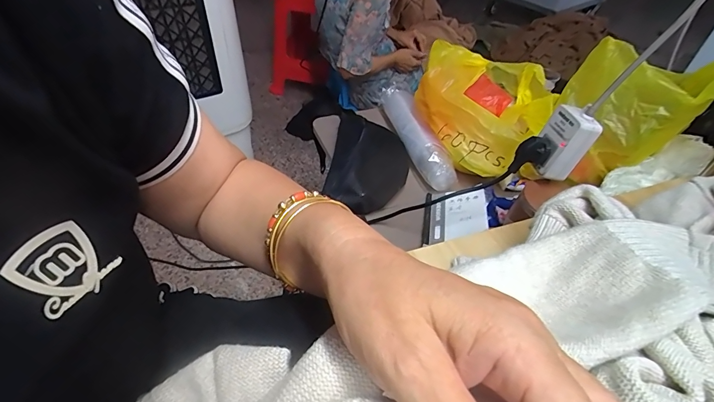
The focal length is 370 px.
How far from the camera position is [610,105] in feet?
1.730

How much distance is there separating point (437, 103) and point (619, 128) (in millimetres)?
275

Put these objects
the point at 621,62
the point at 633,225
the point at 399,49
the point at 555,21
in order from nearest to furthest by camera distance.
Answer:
the point at 633,225, the point at 621,62, the point at 399,49, the point at 555,21

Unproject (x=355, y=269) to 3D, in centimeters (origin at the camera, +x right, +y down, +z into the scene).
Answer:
(-0.1, 2.9, 15.5)

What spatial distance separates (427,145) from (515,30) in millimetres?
2059

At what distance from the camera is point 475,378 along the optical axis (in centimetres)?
12.7

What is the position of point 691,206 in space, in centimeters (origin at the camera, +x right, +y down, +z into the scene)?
(32.0, 0.5, 35.4)

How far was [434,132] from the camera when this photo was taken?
2.264ft

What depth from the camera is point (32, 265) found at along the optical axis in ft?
0.551

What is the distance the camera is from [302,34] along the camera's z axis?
1897 millimetres

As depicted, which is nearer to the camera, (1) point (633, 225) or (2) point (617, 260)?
(2) point (617, 260)

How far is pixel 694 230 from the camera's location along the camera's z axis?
32.3 centimetres

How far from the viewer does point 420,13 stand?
5.765ft

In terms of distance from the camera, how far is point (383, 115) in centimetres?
84.4

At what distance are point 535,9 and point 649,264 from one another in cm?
272.3

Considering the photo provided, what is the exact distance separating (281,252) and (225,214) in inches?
3.14

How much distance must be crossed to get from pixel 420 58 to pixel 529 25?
151.5 centimetres

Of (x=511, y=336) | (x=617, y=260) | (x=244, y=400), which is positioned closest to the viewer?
(x=511, y=336)

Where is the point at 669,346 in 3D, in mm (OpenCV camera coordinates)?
(169, 79, 200)

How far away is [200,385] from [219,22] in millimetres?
883

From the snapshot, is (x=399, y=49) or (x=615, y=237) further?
(x=399, y=49)

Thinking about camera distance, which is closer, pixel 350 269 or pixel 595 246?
pixel 350 269

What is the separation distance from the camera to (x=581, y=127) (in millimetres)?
447
